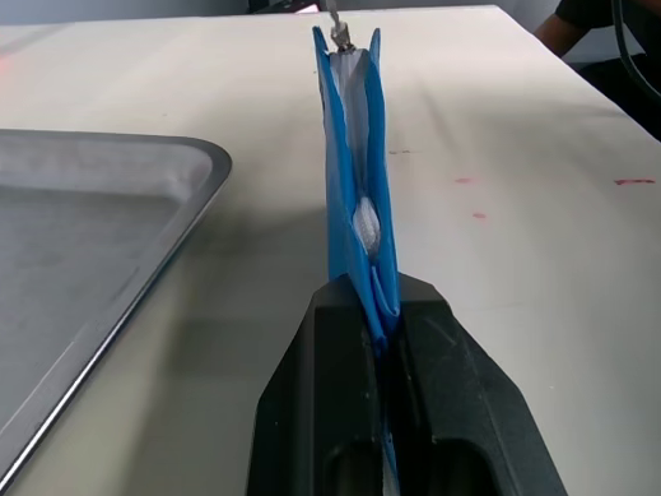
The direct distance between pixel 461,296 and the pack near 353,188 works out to 11.7 cm.
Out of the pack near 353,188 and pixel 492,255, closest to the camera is the pack near 353,188.
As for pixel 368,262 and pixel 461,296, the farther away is pixel 461,296.
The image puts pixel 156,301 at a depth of 20.3 cm.
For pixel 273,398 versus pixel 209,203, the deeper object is pixel 209,203.
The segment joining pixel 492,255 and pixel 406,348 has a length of 16.1 cm.
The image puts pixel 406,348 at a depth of 6.9 cm.
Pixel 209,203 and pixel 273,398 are 17.7 cm apart.
